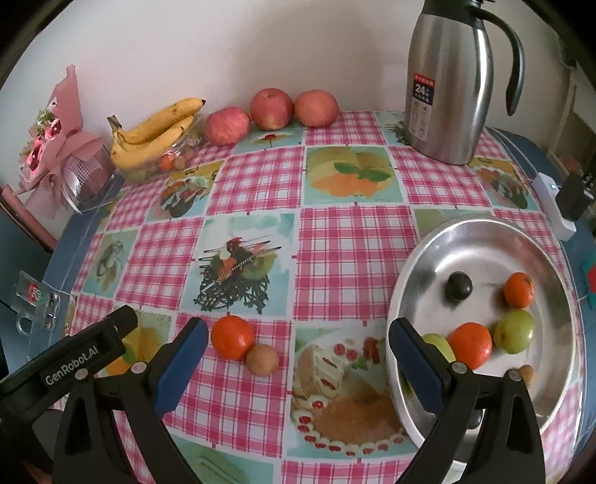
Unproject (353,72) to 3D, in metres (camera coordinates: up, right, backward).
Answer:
(0.325, 0.099, -0.297)

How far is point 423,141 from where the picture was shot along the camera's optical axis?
25.8 centimetres

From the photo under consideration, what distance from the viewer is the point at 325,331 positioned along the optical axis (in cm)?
18.2

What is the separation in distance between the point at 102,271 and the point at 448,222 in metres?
0.46

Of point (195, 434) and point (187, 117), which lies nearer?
point (195, 434)

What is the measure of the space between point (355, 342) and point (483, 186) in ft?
0.89

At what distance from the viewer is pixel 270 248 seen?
0.23m

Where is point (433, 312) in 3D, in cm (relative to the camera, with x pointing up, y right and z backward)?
(-4.9, 11.8, -17.0)

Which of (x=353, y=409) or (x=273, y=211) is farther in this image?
(x=273, y=211)

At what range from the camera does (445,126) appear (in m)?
0.22

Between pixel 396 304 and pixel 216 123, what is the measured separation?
36.7 centimetres

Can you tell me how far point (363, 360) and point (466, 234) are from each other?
15.4 centimetres

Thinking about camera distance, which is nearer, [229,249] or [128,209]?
[229,249]

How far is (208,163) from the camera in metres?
0.34

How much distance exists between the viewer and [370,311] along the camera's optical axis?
0.603ft

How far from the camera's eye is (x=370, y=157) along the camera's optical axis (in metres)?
0.28

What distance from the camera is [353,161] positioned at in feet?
0.91

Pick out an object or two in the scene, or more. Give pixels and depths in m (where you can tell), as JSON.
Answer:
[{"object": "pink bouquet", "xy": [55, 145]}, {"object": "dark fruit", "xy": [459, 286], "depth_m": 0.160}, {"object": "small brown fruit", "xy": [262, 359], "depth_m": 0.158}, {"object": "white charger", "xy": [555, 209]}, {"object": "steel jug", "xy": [449, 80]}, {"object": "steel plate", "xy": [480, 242], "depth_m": 0.178}]
